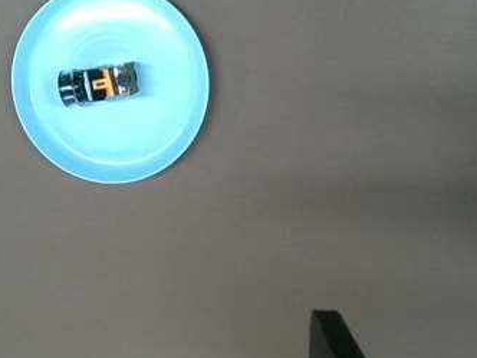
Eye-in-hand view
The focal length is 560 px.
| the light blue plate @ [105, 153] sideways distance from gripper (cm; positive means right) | -6.2 |
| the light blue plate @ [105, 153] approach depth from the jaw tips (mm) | 369 |
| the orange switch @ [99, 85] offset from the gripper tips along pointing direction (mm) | 335 |
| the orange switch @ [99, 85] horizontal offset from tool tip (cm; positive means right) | -6.2 |
